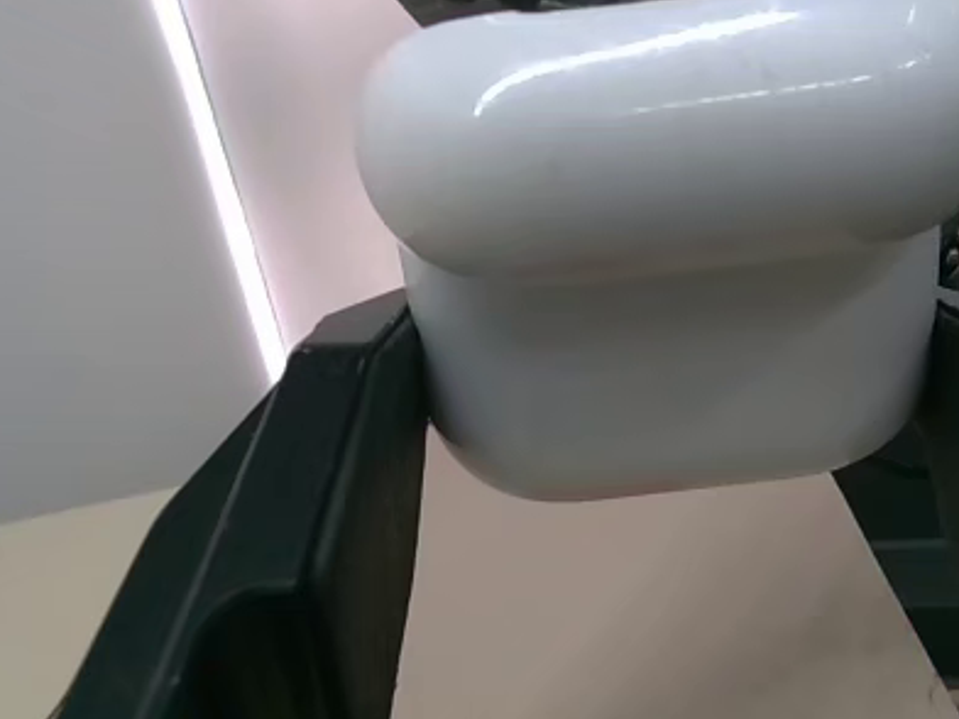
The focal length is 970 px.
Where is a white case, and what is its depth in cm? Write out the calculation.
Location: (678, 250)
Edge pixels: (405, 272), (950, 215)
Apparent size = sqrt((950 - 405)^2 + (272 - 215)^2) = 548 px
Physical size: about 4.5 cm
Depth = focal length * physical size / apparent size = 970 * 4.5 / 548 = 8.0 cm
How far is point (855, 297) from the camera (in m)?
0.086
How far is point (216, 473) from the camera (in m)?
0.067
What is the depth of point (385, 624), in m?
0.076
